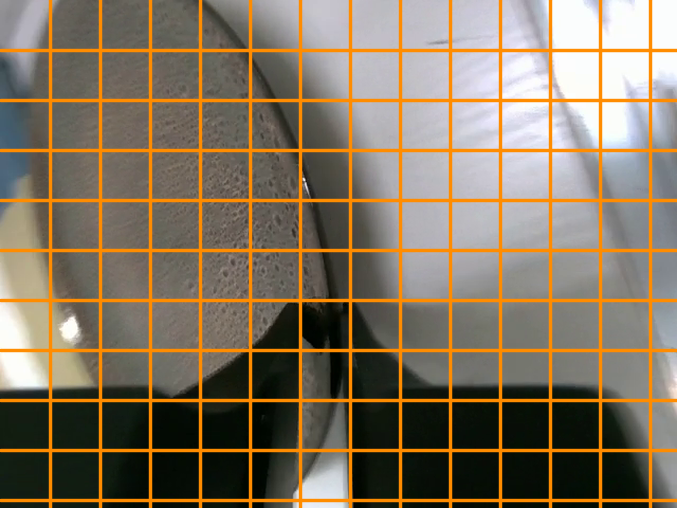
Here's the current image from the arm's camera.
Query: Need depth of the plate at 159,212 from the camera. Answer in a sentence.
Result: The range from the camera to the plate at 159,212 is 201 millimeters.
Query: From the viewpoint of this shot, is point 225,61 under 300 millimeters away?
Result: Yes.
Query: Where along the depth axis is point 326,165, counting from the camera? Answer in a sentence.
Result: Point 326,165 appears at a camera distance of 151 millimeters.
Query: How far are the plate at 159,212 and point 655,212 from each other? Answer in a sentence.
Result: A string stretched from the plate at 159,212 to point 655,212 would measure 193 millimeters.
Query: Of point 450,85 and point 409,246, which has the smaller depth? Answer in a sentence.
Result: Between point 450,85 and point 409,246, the one closer to the camera is point 450,85.
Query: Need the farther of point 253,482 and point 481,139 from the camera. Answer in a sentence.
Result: Of point 253,482 and point 481,139, the more distant from the viewpoint is point 481,139.
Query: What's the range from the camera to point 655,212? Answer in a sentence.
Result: The camera is separated from point 655,212 by 101 millimeters.
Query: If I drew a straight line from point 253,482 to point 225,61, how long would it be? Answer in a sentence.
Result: The real-world distance between point 253,482 and point 225,61 is approximately 142 millimeters.
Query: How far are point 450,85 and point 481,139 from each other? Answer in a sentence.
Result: The distance separating point 450,85 and point 481,139 is roughly 18 millimeters.
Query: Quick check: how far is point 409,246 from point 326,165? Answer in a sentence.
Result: The real-world distance between point 409,246 and point 326,165 is approximately 42 millimeters.
